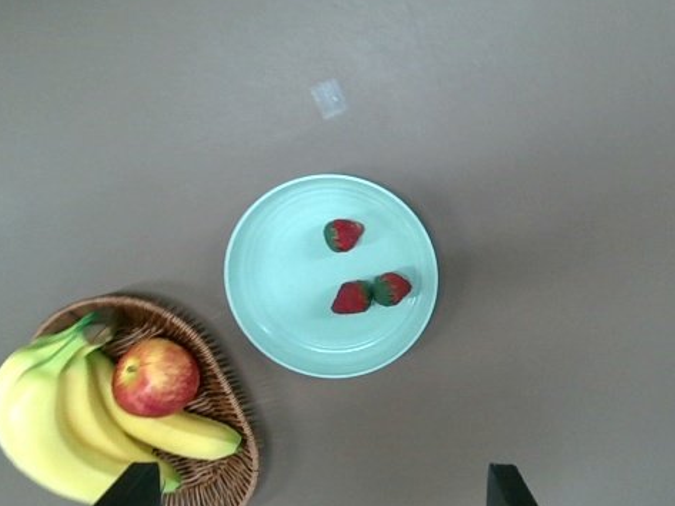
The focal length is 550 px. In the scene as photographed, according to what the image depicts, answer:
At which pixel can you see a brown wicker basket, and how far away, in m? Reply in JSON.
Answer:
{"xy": [219, 488], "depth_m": 0.593}

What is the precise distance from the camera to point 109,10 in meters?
0.50

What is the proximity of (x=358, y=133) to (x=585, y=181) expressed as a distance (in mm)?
211

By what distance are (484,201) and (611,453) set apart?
11.83 inches

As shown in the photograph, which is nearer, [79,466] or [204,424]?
[79,466]

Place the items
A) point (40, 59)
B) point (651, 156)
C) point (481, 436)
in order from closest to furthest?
point (651, 156)
point (40, 59)
point (481, 436)

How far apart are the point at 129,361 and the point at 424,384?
287 millimetres

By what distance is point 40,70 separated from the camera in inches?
20.46

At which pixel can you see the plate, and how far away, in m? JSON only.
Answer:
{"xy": [277, 288], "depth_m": 0.541}

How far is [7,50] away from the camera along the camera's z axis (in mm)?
519

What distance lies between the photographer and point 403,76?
487 mm

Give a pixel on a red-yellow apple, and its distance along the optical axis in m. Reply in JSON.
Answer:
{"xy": [156, 378], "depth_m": 0.509}

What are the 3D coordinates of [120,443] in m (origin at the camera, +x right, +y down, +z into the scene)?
(-0.211, 0.186, 0.540)

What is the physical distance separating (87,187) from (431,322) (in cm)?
35.7

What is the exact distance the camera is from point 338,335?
0.54m

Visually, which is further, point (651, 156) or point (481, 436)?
point (481, 436)

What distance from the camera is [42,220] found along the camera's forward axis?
55.5 centimetres

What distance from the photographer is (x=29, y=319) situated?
584 mm

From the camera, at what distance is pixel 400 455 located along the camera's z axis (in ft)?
1.90

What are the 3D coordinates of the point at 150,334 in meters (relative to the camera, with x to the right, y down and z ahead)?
(-0.186, 0.081, 0.556)
